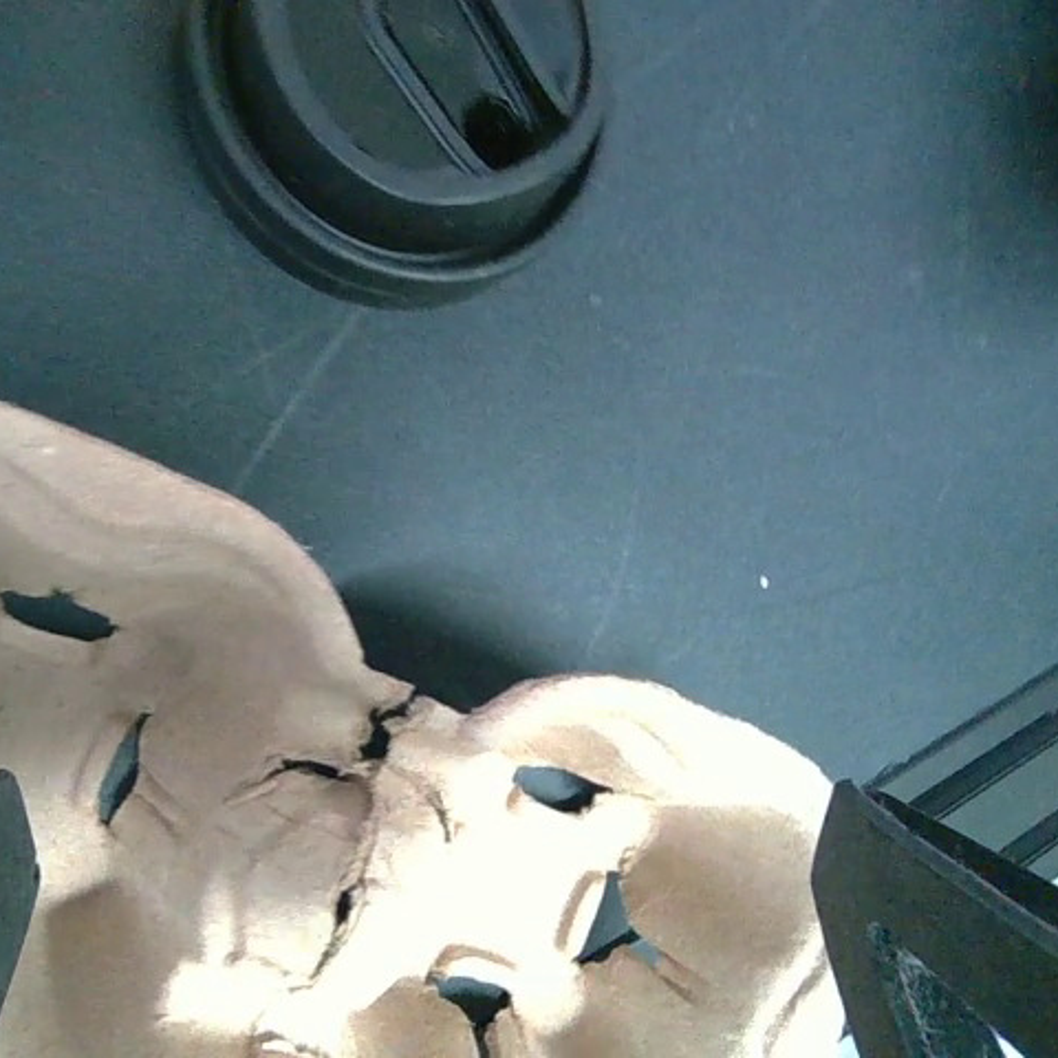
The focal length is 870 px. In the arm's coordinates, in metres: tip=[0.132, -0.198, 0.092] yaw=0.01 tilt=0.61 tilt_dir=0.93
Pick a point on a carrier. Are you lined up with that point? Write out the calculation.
Carrier: at (155, 662)
Where the gripper would land, going straight down: (312, 744)
Error right in the image ≈ -0.022 m
Error up in the image ≈ 0.010 m
Image right, in the arm's axes = (cos(yaw), sin(yaw)) = (cos(0.01), sin(0.01)) = (1.000, 0.010)
Image up, in the arm's axes = (-sin(yaw), cos(yaw)) = (-0.010, 1.000)
Move = error right × image right + error up × image up = -0.022 × (1.000, 0.010) + 0.010 × (-0.010, 1.000) = (-0.022, 0.010) m
Target = tip + move = (0.132, -0.198) + (-0.022, 0.010) = (0.110, -0.188) m
Length of the move = √((-0.022)² + 0.010²) = 0.024 m
Lined up (within 0.02 m)? 0.024 ≥ 0.02, so no
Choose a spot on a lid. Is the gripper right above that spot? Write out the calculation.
Lid: at (397, 122)
Where the gripper would land, going straight down: (312, 744)
Error right in the image ≈ 0.016 m
Error up in the image ≈ 0.109 m
Image right, in the arm's axes = (cos(yaw), sin(yaw)) = (cos(0.01), sin(0.01)) = (1.000, 0.010)
Image up, in the arm's axes = (-sin(yaw), cos(yaw)) = (-0.010, 1.000)
Move = error right × image right + error up × image up = 0.016 × (1.000, 0.010) + 0.109 × (-0.010, 1.000) = (0.015, 0.109) m
Target = tip + move = (0.132, -0.198) + (0.015, 0.109) = (0.147, -0.089) m
Length of the move = √(0.015² + 0.109²) = 0.110 m
Lined up (within 0.02 m)? 0.110 ≥ 0.02, so no
